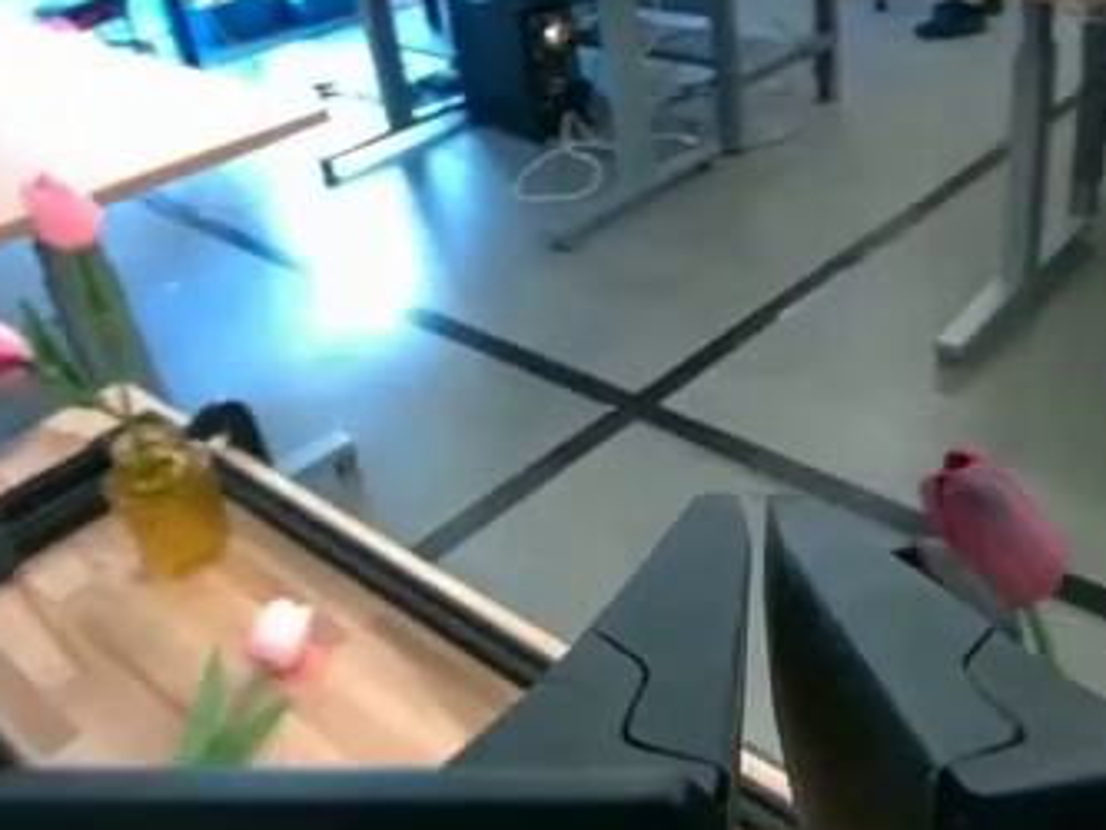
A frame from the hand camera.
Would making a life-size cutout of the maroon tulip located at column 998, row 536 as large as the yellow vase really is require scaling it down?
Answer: no
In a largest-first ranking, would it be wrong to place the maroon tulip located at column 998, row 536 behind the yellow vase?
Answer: no
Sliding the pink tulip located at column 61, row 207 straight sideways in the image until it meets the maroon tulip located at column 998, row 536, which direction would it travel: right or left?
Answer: right
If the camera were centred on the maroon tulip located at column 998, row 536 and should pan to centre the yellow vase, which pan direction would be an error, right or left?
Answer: right
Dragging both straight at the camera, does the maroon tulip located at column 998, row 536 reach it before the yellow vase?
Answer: yes
